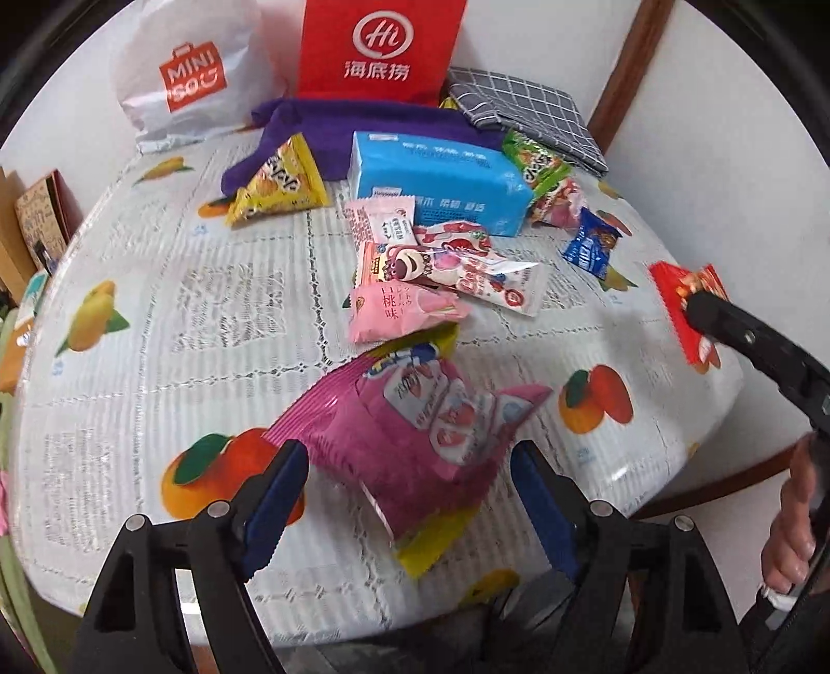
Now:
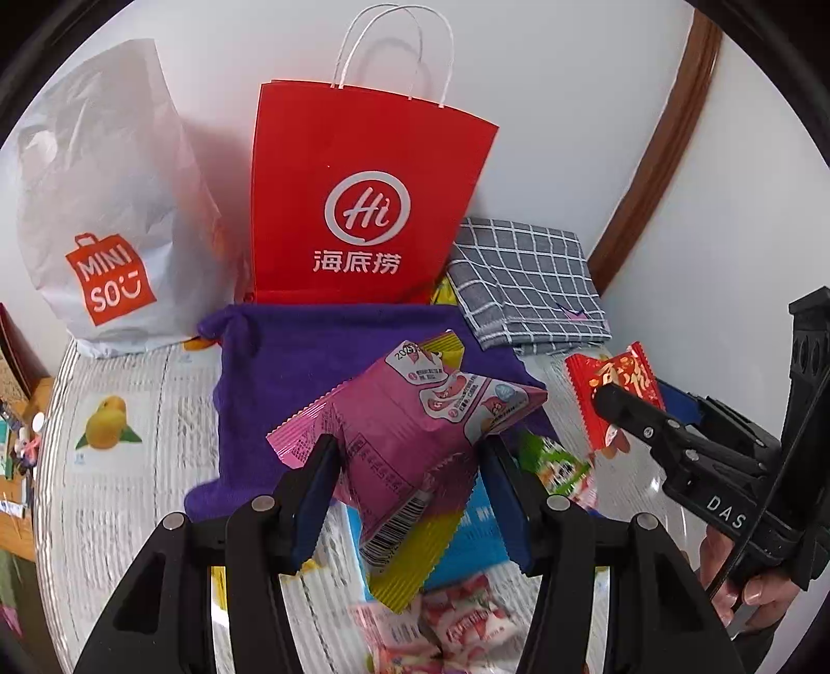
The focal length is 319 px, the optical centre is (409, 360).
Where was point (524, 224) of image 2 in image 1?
[519, 78]
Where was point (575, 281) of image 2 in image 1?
[569, 124]
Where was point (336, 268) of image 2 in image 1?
[361, 75]
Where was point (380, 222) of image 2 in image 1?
[392, 42]
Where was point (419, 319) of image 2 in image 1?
[427, 115]
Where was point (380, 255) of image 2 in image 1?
[393, 66]
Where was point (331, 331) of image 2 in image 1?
[356, 116]
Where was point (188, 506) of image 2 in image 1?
[225, 174]
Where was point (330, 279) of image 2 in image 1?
[356, 83]
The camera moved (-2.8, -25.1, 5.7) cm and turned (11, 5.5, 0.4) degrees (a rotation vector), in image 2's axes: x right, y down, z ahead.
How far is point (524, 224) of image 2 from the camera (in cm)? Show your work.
In image 1: (519, 78)
Lens distortion: too large to triangulate
Estimated depth ≈ 50.0 cm
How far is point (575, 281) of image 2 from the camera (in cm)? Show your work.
In image 1: (569, 124)
Lens distortion: too large to triangulate
Estimated depth ≈ 53.3 cm
